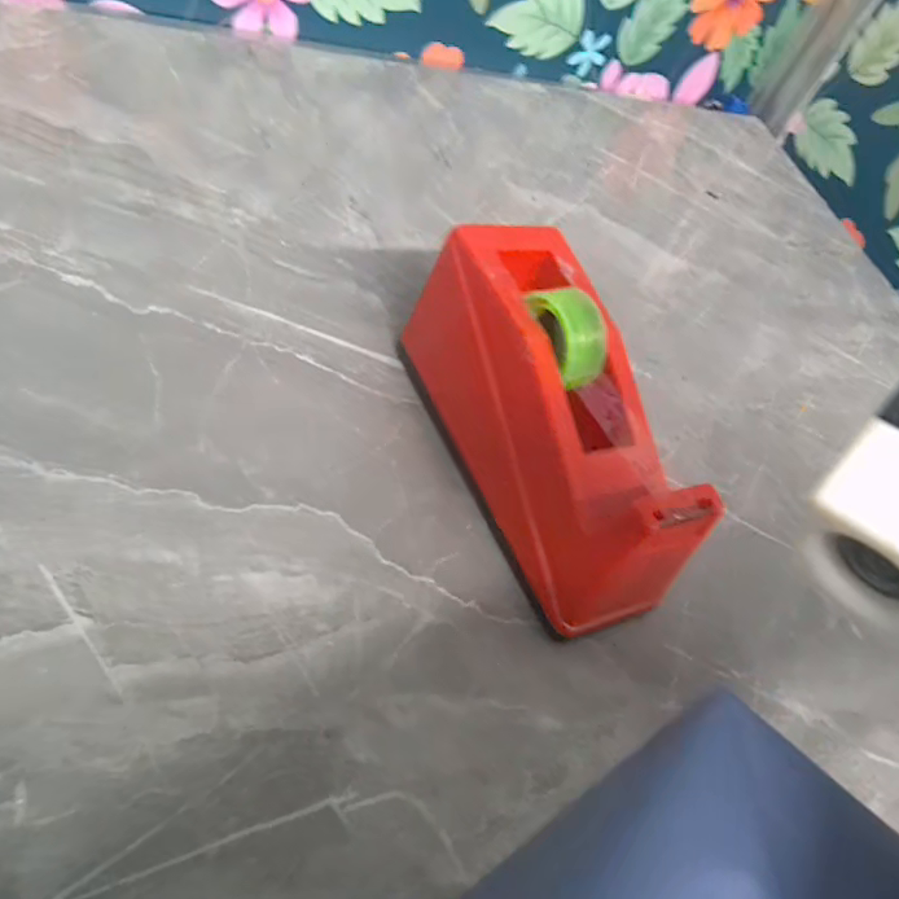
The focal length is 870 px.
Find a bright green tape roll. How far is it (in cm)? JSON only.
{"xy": [571, 319], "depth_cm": 33.6}
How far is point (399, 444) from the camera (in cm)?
36.8
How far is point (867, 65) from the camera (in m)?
0.733
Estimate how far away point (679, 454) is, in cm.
45.2
